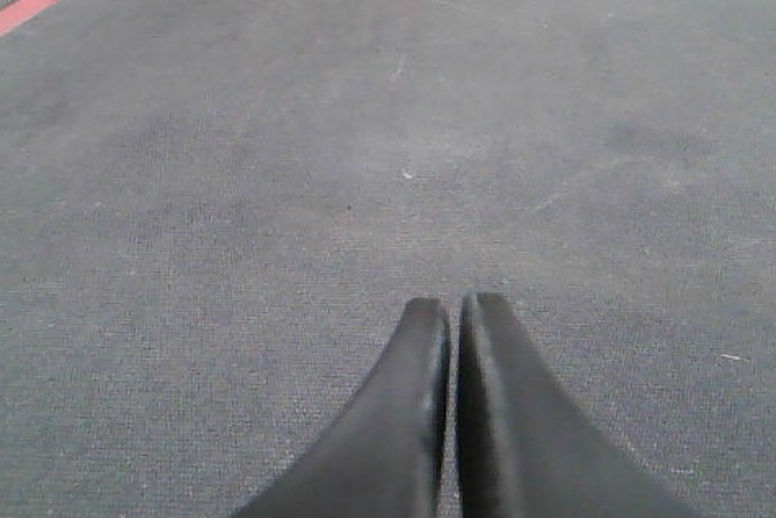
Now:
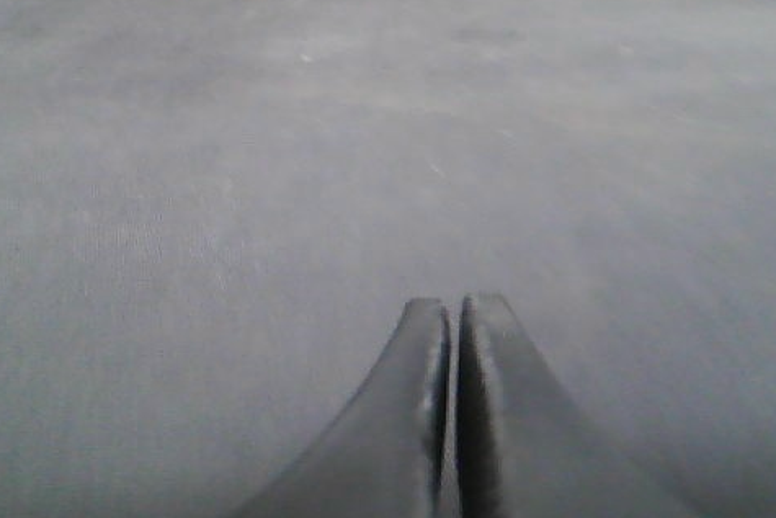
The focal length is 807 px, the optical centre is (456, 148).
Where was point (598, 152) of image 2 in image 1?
out of view
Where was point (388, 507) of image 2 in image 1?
on the gripper
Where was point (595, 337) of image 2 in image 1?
out of view
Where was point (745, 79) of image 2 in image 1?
out of view
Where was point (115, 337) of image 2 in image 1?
out of view
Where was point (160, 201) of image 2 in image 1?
[179, 500]
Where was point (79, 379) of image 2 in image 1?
out of view
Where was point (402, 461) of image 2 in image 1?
on the gripper
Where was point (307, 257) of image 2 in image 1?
out of view
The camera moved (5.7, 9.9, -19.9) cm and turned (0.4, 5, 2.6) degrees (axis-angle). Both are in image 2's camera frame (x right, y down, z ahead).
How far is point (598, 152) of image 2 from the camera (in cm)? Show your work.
Match in image 1: out of view, so can't triangulate
Estimated depth ≈ 53.5 cm
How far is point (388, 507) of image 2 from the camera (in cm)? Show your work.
Match in image 1: it moves with the camera, so can't triangulate
Estimated depth ≈ 6.7 cm
